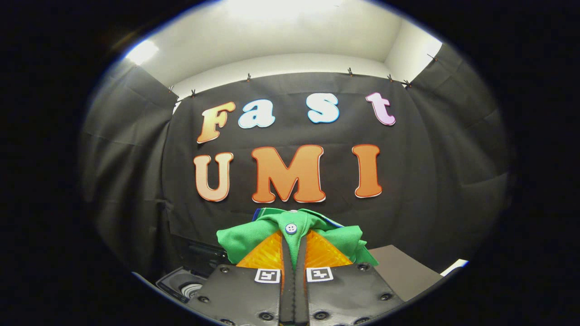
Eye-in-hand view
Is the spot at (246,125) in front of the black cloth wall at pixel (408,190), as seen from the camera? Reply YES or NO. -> NO
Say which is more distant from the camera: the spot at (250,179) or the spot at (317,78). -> Probably the spot at (317,78).
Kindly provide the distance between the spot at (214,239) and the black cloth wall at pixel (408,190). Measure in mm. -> About 1419 millimetres, straight-line.
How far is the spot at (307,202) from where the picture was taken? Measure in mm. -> I'd estimate 852 millimetres.
